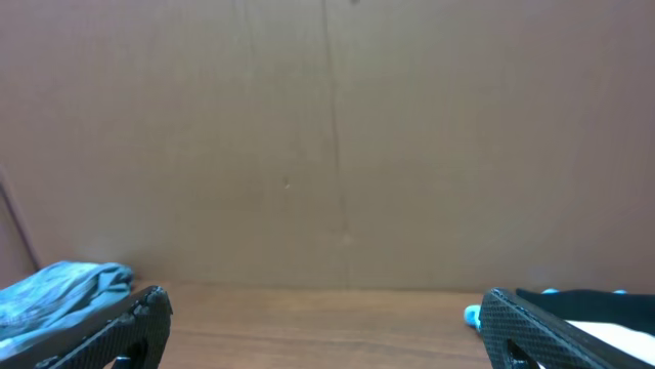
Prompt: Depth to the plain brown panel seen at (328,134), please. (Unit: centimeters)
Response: Its depth is about 58.3 cm.

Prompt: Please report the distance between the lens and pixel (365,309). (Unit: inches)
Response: Pixel (365,309) sits about 23.1 in away.

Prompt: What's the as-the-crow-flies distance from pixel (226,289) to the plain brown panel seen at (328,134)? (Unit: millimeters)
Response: Estimated: 401 mm.

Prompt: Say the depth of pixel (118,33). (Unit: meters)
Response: Approximately 0.615 m.

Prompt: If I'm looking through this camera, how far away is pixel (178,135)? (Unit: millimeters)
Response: I'd say 651 mm.

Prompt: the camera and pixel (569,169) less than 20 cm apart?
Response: No.

